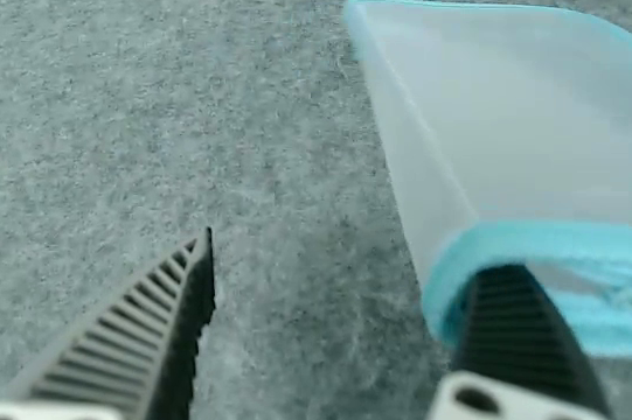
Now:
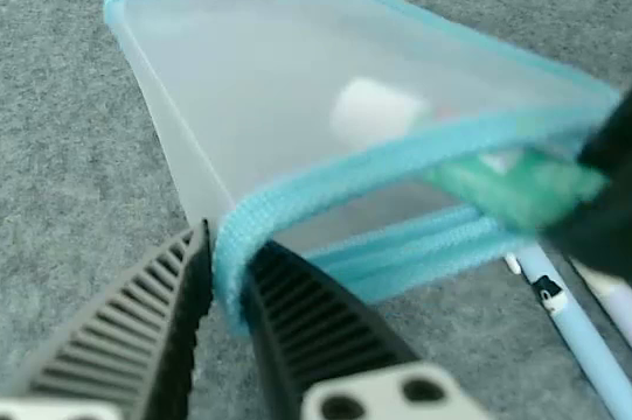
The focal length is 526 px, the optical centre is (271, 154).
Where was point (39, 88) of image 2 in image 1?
[216, 94]
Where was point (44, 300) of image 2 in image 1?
[227, 292]
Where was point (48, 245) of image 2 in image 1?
[229, 242]
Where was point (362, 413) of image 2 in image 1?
on the gripper
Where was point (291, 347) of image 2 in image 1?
on the gripper
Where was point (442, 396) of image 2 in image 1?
on the gripper
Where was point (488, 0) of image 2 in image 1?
out of view
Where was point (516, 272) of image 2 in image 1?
out of view
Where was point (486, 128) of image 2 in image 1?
out of view
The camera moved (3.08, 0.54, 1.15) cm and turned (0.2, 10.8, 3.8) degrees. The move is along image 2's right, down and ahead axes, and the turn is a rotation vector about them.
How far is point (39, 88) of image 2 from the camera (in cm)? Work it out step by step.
Same point in image 1: (216, 94)
Lens distortion: small
Corrected for the turn = (216, 94) rotated by (-0.2, -10.8, -3.8) degrees = (109, 101)
Parallax in x = 109 - 39 = 70 px
Pixels from centre = 109 - 271 = -162 px
Depth = (focal length * move right - pixels from centre * move ahead) / parallax = (526 * 3.08 - (-162) * 1.15) / 70 = (1620.08 - (-186.3)) / 70 = 1806.38 / 70 = 25.8 cm
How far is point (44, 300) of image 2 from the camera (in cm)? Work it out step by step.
Same point in image 1: (227, 292)
Lens distortion: small
Corrected for the turn = (227, 292) rotated by (-0.2, -10.8, -3.8) degrees = (134, 305)
Parallax in x = 134 - 44 = 90 px
Pixels from centre = 134 - 271 = -137 px
Depth = (focal length * move right - pixels from centre * move ahead) / parallax = (526 * 3.08 - (-137) * 1.15) / 90 = (1620.08 - (-157.55)) / 90 = 1777.63 / 90 = 19.8 cm
